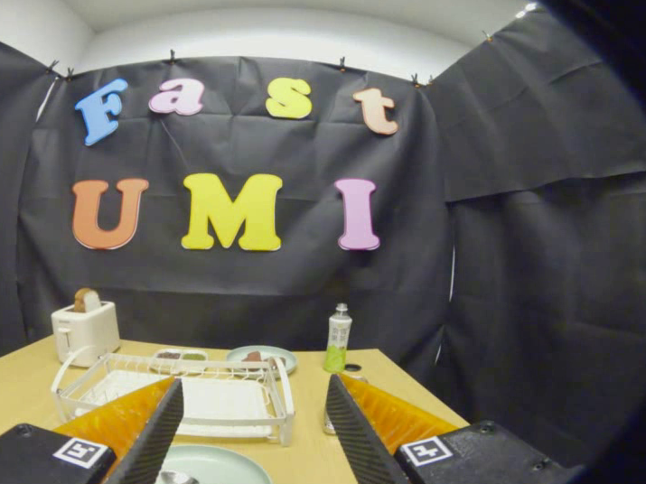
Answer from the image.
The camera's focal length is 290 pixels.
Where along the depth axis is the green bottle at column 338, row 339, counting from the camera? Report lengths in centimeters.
~73.8 centimeters

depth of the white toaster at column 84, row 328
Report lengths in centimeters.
~48.7 centimeters

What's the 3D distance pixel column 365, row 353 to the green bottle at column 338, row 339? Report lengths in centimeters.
~21.5 centimeters

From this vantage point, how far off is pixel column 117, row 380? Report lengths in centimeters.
~45.1 centimeters

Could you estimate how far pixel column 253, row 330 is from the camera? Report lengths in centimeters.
~95.0 centimeters

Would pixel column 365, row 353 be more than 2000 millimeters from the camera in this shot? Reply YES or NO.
NO

